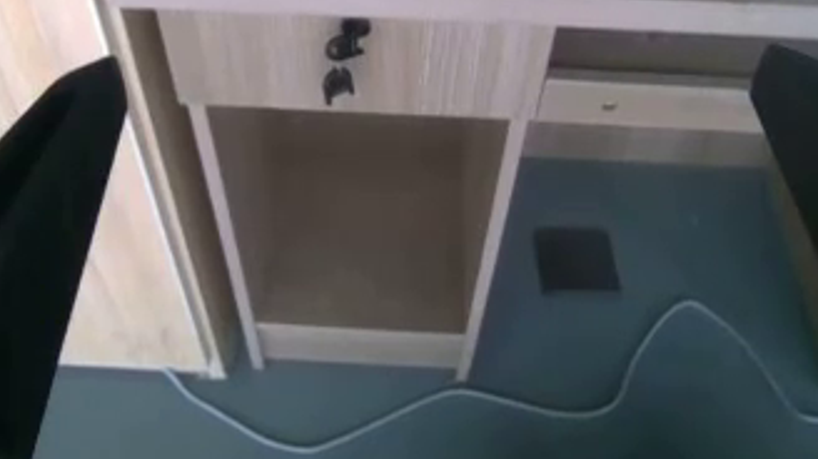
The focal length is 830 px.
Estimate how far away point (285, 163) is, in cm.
106.3
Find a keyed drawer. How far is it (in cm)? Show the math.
Pixel: (395, 66)
Endpoints: (171, 57), (542, 73)
Span in the image = √((542 - 171)² + (73 - 57)²) = 371 px
Actual span ≈ 27.2 cm
Depth = focal length × actual span / span in the image = 830 × 27.2 / 371 = 60.9 cm
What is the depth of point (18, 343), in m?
0.09
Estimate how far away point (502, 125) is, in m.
0.71
